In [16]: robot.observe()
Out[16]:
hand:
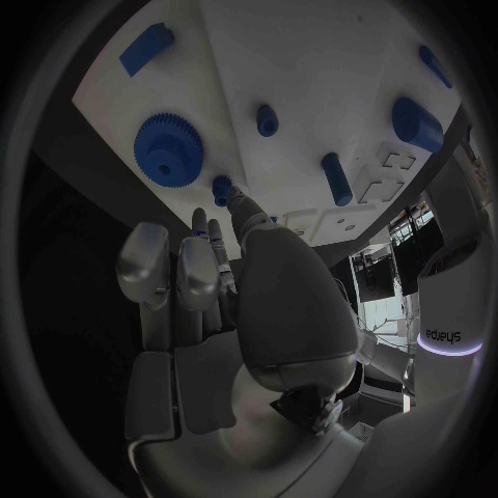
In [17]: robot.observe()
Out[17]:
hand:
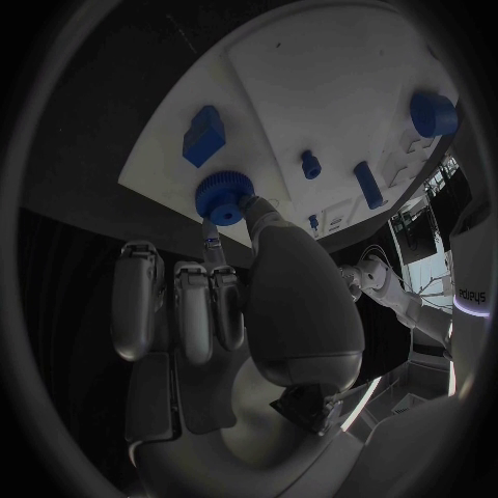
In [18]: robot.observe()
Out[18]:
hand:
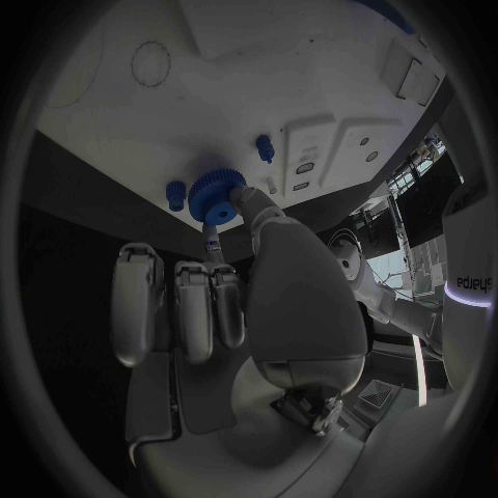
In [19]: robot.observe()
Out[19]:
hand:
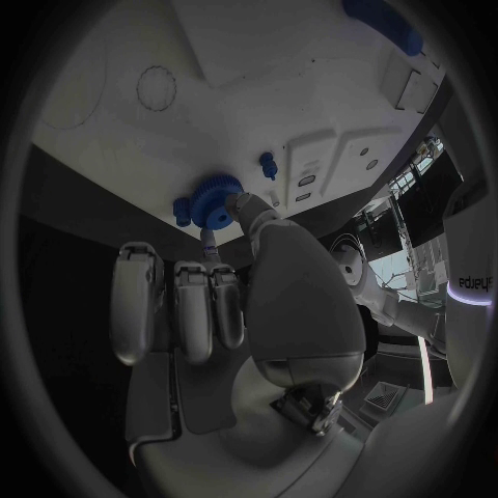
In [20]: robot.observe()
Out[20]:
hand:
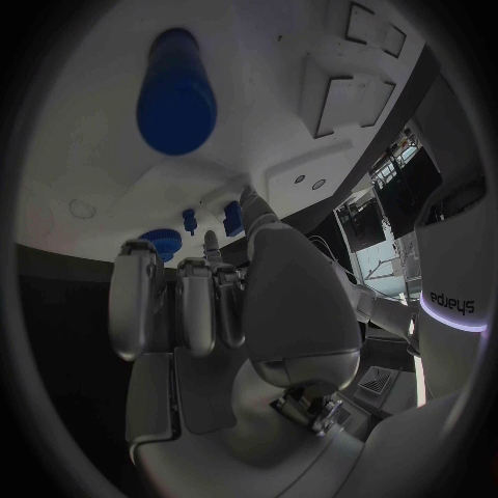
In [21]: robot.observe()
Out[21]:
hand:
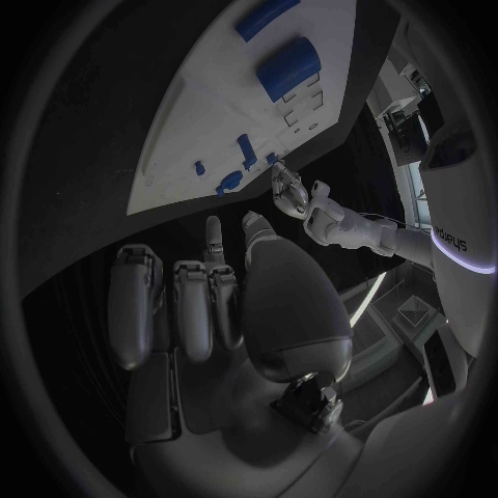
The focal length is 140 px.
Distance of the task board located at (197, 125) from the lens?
Roughly 0.123 m from the viewpoint.
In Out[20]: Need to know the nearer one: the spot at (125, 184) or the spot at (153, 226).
The spot at (125, 184) is nearer.
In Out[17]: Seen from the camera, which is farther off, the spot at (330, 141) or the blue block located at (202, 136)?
The spot at (330, 141) is the more distant one.
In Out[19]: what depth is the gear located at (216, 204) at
The camera is 0.133 m from the gear located at (216, 204).
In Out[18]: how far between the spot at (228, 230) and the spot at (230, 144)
The distance is about 0.184 m.
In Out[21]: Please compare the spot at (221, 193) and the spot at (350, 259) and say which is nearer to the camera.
Should be the spot at (221, 193).
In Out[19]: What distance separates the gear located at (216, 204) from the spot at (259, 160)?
I get 0.055 m.
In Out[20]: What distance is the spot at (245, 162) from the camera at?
It's about 0.111 m away.
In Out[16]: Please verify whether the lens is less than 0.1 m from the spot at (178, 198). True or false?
False
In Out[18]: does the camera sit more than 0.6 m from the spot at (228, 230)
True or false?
False
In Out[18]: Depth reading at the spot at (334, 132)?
About 0.108 m.
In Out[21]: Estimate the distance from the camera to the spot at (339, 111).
The depth is 0.227 m.
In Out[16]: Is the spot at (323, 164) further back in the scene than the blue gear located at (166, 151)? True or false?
True
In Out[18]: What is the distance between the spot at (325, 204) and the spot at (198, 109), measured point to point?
About 0.333 m apart.
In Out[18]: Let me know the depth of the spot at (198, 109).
0.076 m or so.
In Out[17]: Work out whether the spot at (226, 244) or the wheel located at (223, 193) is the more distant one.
Probably the spot at (226, 244).
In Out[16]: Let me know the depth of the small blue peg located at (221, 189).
The depth is 0.134 m.
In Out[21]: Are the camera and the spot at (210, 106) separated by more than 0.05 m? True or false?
True
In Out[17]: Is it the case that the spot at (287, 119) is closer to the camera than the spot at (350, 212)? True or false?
True
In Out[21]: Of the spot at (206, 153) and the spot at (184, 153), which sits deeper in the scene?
Probably the spot at (206, 153).
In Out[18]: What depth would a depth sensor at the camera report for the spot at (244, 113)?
Roughly 0.088 m.
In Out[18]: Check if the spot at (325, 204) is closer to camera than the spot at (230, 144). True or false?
False
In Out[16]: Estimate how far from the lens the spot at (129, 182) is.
Around 0.122 m.
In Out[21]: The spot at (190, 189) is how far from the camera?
Depth: 0.281 m.
